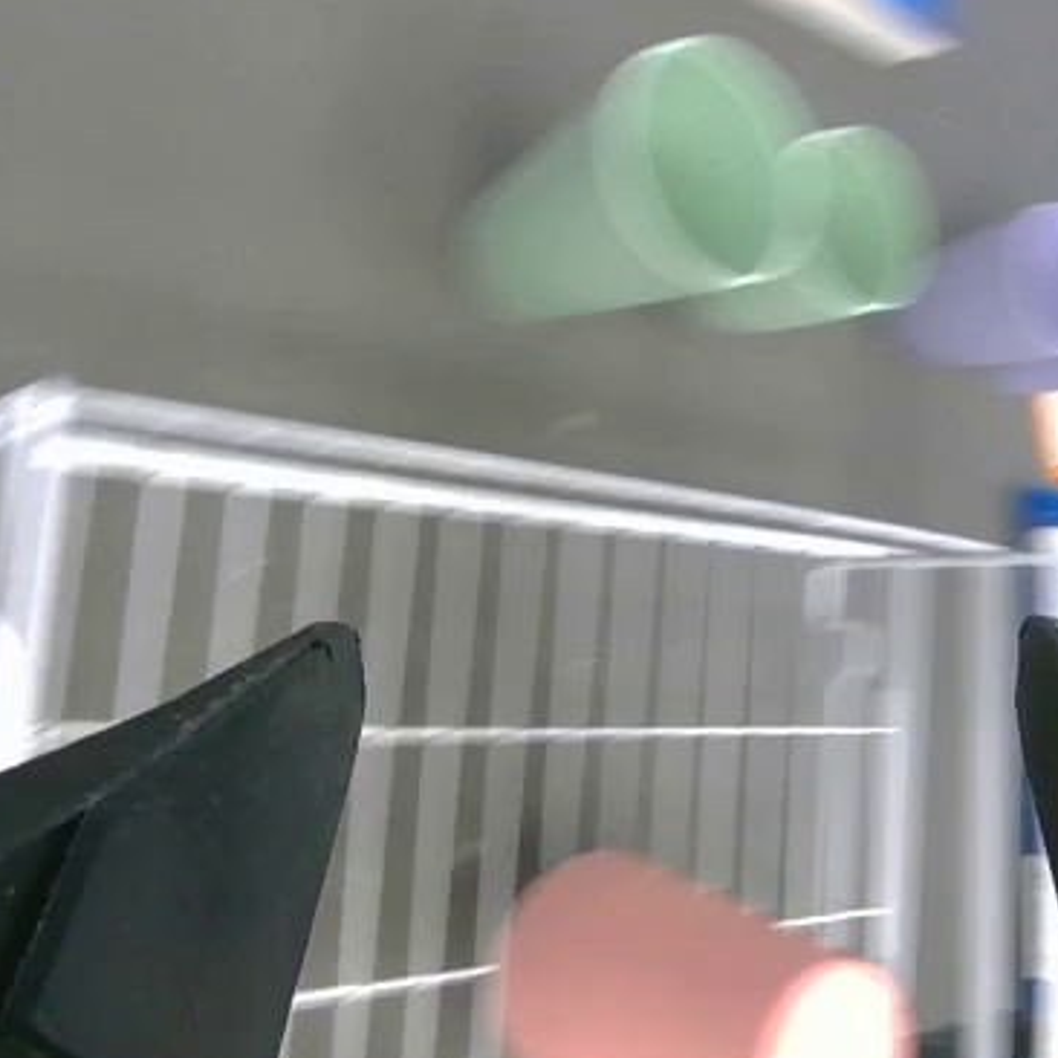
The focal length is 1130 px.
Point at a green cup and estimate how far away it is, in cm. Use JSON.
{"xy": [556, 247], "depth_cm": 41.1}
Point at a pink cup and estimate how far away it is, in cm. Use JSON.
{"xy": [651, 998], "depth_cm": 35.5}
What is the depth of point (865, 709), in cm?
61.4
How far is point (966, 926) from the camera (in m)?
0.650
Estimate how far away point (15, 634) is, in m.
0.362
